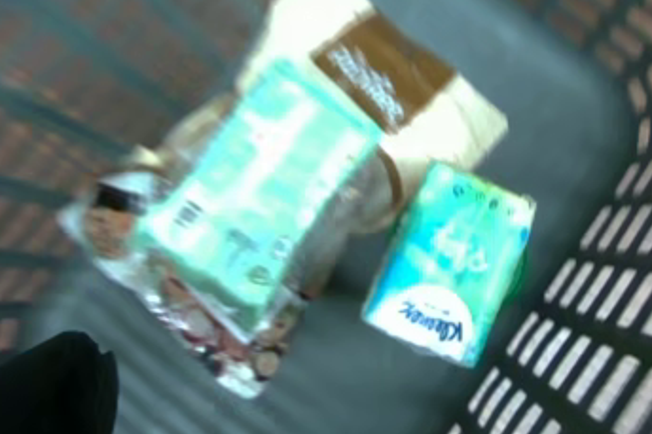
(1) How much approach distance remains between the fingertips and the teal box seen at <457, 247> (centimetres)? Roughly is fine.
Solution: Close to 14 cm.
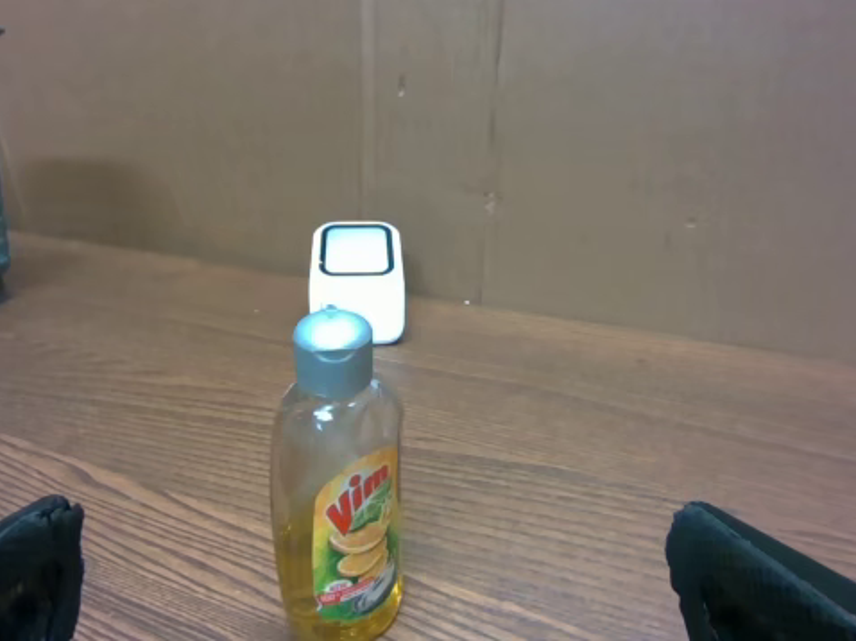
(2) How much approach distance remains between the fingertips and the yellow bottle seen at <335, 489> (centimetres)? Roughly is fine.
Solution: Close to 11 cm.
